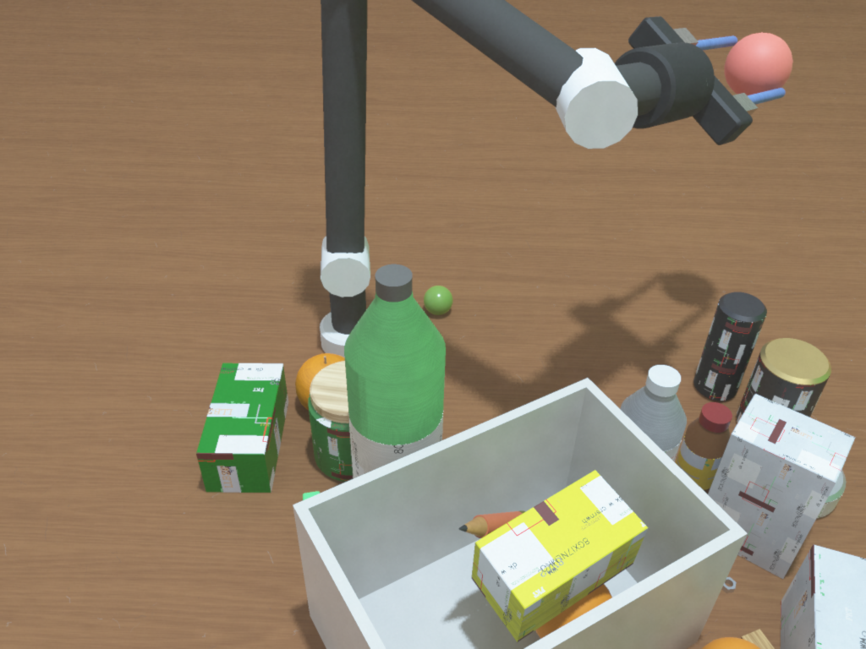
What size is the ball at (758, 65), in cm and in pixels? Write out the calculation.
True size ≈ 5.8 cm
Opposite edges: (751, 35), (764, 91)
Size in pixels = √((764 − 751)² + (91 − 35)²) = 57 px
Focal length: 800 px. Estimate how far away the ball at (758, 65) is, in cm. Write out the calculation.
Depth = focal length × true size ÷ size in pixels = 800 × 5.8 ÷ 57 = 81.4 cm
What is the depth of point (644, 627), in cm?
63.5
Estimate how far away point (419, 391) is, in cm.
67.6
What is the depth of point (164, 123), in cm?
150.2
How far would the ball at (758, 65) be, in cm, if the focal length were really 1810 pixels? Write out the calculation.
Depth = focal length × true size ÷ size in pixels = 1810 × 5.8 ÷ 57 = 184.2 cm
